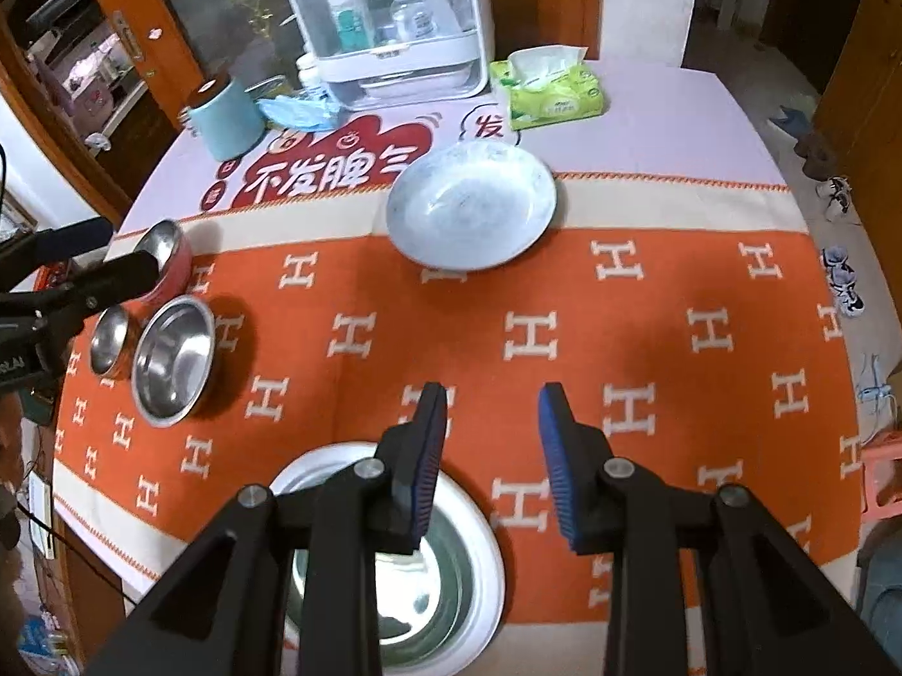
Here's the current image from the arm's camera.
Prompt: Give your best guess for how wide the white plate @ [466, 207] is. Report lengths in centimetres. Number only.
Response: 17.9

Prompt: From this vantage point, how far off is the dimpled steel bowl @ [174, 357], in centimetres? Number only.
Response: 36.0

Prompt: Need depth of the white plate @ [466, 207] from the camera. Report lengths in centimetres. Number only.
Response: 42.2

